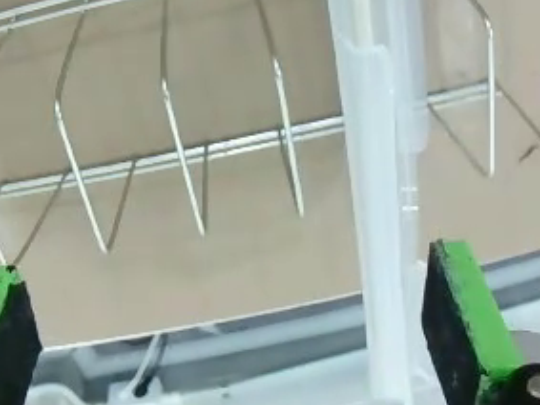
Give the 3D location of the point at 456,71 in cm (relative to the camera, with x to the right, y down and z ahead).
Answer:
(9.4, -6.4, 33.6)

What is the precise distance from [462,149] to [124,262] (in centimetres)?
19.7

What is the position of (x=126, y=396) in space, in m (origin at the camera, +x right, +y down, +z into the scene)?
(-0.358, 0.498, 1.698)

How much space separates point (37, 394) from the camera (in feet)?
5.504

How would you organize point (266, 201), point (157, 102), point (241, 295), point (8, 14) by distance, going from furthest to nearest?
point (241, 295) > point (266, 201) > point (157, 102) > point (8, 14)

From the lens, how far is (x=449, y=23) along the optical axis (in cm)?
32.2

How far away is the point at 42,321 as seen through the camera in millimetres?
412

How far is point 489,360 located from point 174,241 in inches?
11.52

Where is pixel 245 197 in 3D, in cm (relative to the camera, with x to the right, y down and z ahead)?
(-1.3, -0.2, 36.8)

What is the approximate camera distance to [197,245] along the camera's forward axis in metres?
0.384

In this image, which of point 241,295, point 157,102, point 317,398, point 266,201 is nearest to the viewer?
point 157,102

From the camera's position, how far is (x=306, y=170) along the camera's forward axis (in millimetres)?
362

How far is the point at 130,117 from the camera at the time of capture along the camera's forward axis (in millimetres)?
338

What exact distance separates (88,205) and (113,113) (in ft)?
0.181

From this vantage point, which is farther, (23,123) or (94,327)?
(94,327)

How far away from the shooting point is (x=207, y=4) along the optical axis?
31.0cm

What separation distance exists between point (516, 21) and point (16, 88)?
252 millimetres

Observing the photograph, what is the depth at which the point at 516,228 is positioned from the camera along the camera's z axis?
392 millimetres

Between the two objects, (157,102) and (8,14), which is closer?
(8,14)

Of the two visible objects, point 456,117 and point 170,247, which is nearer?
point 456,117

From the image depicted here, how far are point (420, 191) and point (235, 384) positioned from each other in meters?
1.439

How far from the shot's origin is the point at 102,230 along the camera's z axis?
0.375 m
